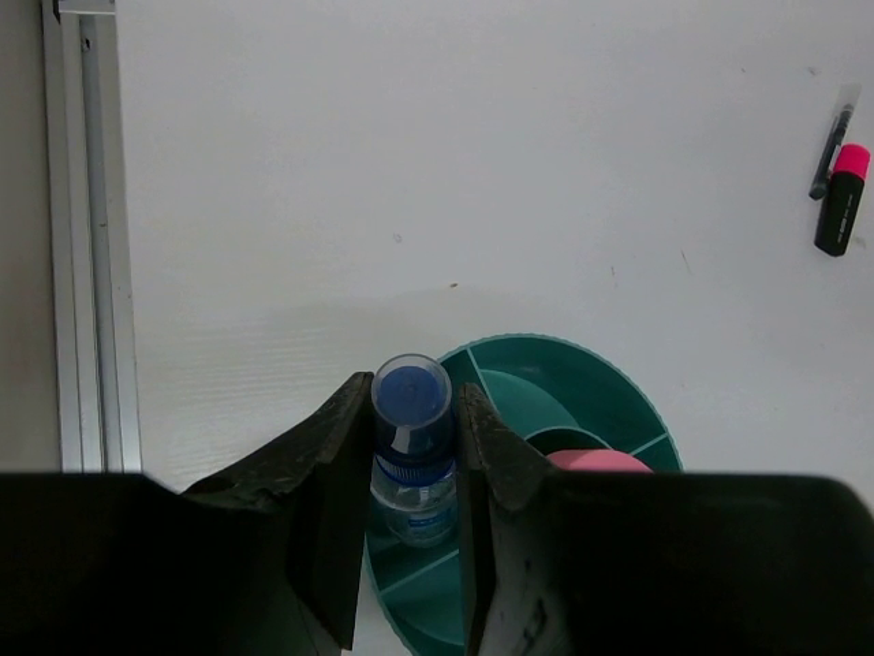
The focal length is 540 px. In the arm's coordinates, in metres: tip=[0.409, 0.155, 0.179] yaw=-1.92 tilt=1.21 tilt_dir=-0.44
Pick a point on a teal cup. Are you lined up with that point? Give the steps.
Teal cup: at (602, 390)
Going straight down, the gripper lands at: (415, 392)
Offset right in the image ~ 0.108 m
Offset up in the image ~ 0.024 m
Image right, in the arm's axes = (cos(yaw), sin(yaw)) = (cos(-1.92), sin(-1.92)) = (-0.342, -0.940)
Image up, in the arm's axes = (-sin(yaw), cos(yaw)) = (0.940, -0.342)
Move = offset right * image right + offset up * image up = 0.108 * (-0.342, -0.940) + 0.024 * (0.940, -0.342) = (-0.014, -0.110) m
New position = tip + move = (0.409, 0.155) + (-0.014, -0.110) = (0.395, 0.045) m
Length of the move = sqrt((-0.014)**2 + (-0.110)**2) = 0.111 m
Lined up (within 0.02 m)? 0.111 >= 0.02, so no
